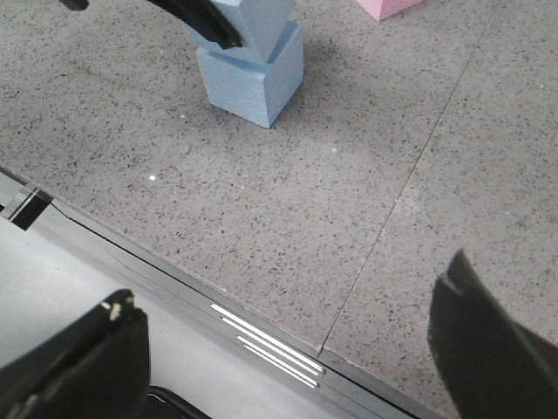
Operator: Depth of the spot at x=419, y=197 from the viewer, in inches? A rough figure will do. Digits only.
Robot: 13
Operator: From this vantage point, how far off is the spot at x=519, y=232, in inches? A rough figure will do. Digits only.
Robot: 12
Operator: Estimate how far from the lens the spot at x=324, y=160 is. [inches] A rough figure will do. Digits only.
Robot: 13
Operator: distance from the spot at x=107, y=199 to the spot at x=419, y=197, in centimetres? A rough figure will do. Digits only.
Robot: 24
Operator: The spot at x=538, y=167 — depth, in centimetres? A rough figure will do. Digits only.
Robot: 33
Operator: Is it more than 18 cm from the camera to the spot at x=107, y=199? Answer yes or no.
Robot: Yes.
